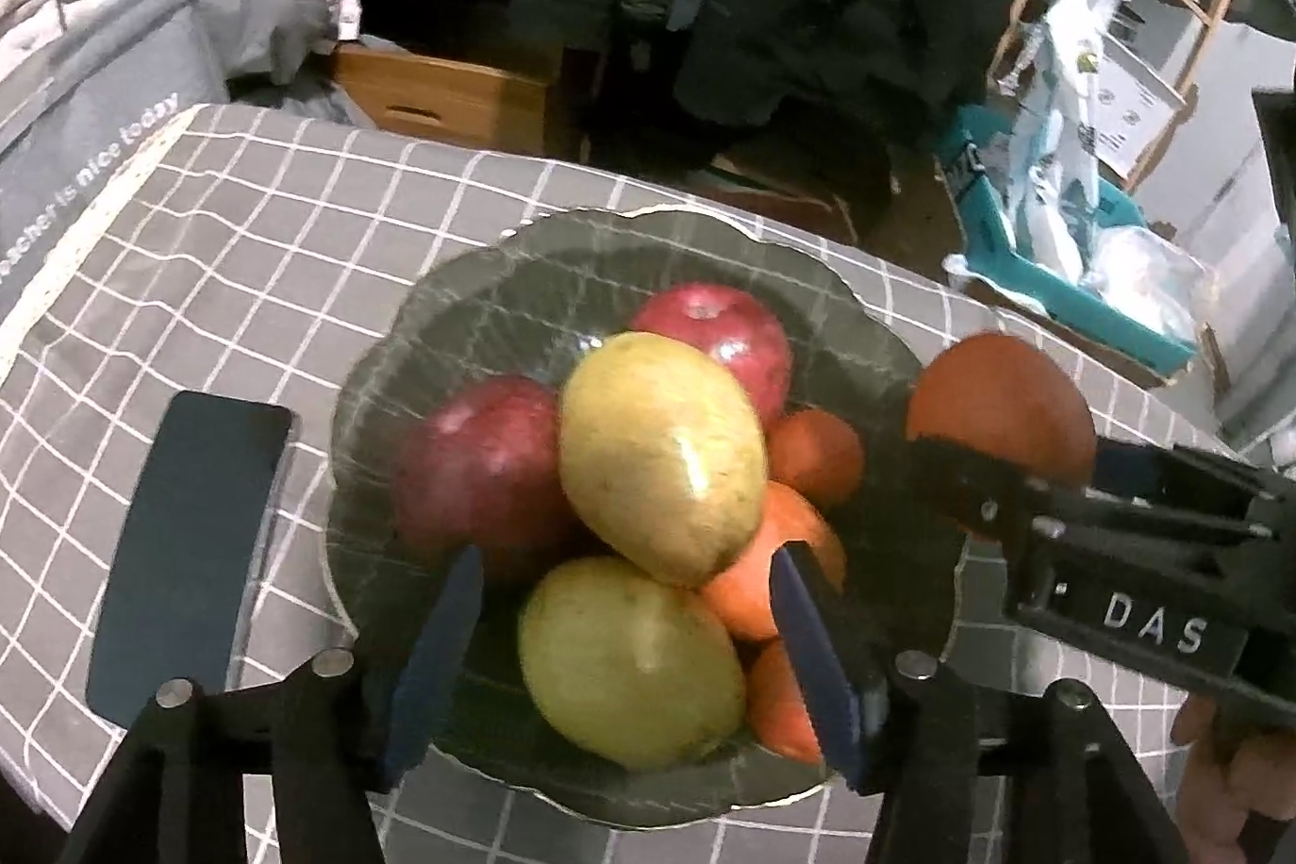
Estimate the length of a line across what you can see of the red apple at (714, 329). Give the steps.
Actual size ≈ 6.1 cm
Edge pixels: (662, 291), (789, 384)
Size in pixels = sqrt((789 - 662)^2 + (384 - 291)^2) = 157 px
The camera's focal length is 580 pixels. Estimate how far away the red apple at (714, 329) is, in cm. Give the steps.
Depth = focal length * actual size / size in pixels = 580 * 6.1 / 157 = 22.5 cm
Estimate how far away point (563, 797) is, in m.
0.140
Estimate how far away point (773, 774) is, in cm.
15.2
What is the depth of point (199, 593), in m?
0.178
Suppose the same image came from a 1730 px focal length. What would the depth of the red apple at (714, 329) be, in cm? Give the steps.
Depth = focal length * actual size / size in pixels = 1730 * 6.1 / 157 = 67.2 cm
